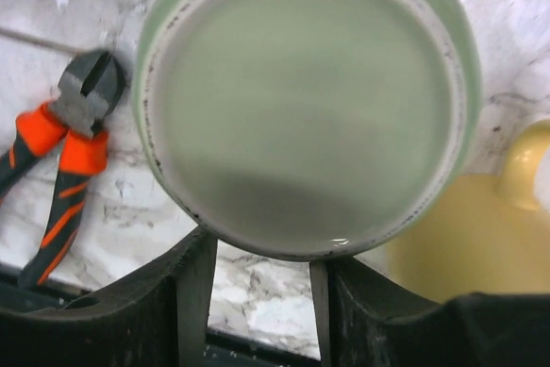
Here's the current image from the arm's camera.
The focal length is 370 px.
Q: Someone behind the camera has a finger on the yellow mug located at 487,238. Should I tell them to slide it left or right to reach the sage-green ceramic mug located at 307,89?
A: Left.
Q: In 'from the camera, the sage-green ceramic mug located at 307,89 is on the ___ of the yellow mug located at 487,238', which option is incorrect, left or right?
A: Right.
